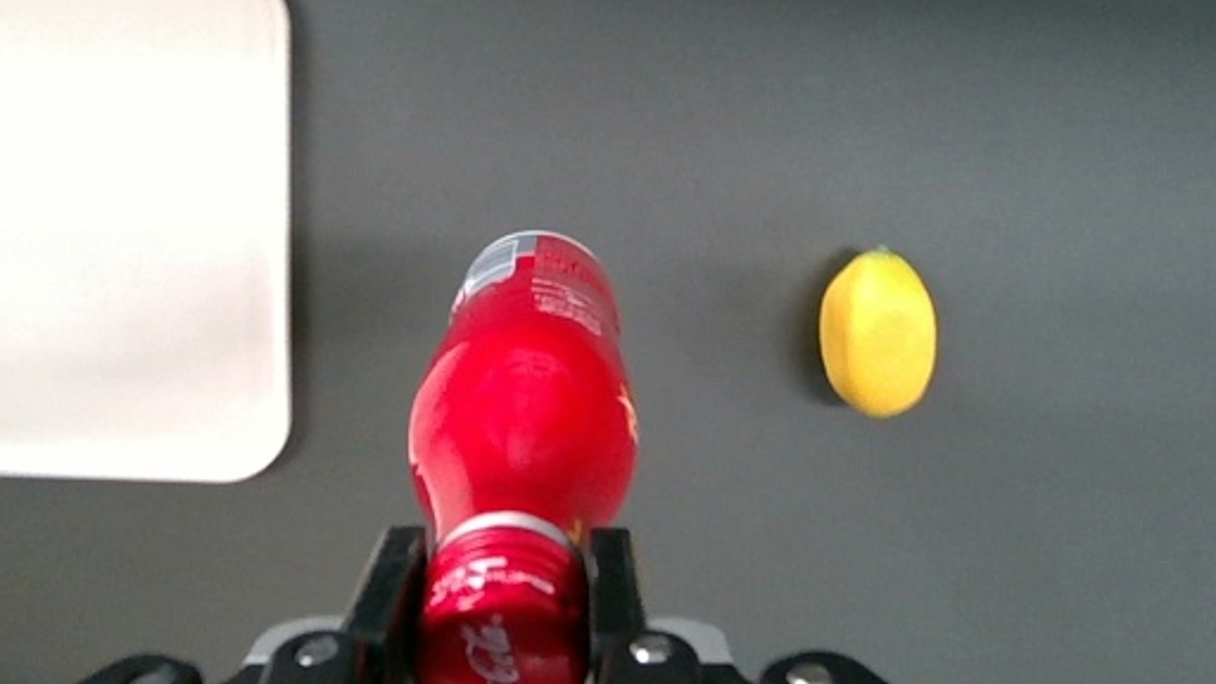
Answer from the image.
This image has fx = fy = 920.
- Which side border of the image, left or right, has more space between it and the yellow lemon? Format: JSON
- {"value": "left"}
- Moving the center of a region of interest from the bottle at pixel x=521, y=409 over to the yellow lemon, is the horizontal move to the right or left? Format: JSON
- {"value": "right"}
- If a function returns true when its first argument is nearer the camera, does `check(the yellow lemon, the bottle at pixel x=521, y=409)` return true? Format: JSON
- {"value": "no"}
